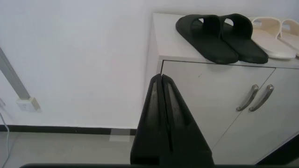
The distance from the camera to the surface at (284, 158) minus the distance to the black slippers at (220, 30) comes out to thirty-six centimetres.
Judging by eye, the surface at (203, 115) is forty-three centimetres from the camera.
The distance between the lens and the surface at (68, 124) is ninety centimetres.
